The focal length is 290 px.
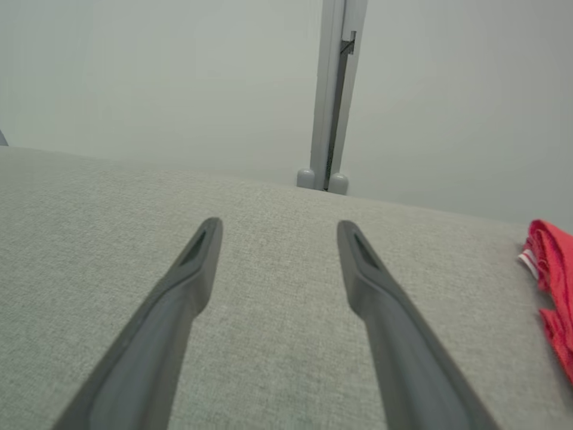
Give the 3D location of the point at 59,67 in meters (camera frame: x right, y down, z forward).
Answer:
(-0.535, -0.348, 0.655)

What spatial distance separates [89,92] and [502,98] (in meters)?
0.854

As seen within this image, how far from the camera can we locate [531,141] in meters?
0.479

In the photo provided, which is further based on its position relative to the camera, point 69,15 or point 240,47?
point 69,15

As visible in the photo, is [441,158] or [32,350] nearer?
[32,350]

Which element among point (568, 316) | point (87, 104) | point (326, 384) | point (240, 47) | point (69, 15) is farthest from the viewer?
point (87, 104)

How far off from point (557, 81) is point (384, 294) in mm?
566

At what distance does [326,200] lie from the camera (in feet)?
1.069

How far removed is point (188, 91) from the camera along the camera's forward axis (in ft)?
1.977

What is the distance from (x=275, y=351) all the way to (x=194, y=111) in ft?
1.909

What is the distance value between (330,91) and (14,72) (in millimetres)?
809

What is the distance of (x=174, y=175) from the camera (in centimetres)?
36.7

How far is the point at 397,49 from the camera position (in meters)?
0.462

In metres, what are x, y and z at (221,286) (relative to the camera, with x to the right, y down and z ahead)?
(-0.046, 0.051, 0.204)

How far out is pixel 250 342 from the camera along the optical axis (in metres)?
0.172

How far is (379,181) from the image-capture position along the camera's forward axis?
0.600 metres

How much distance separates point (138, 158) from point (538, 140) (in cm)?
85.4

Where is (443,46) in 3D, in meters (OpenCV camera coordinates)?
(0.243, -0.260, 0.442)

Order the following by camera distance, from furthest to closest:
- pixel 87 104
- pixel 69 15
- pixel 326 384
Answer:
pixel 87 104, pixel 69 15, pixel 326 384

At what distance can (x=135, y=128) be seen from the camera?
0.696 m

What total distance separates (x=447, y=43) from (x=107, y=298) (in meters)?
0.546

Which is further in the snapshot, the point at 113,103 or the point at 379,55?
the point at 113,103

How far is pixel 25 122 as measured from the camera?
2.585 feet
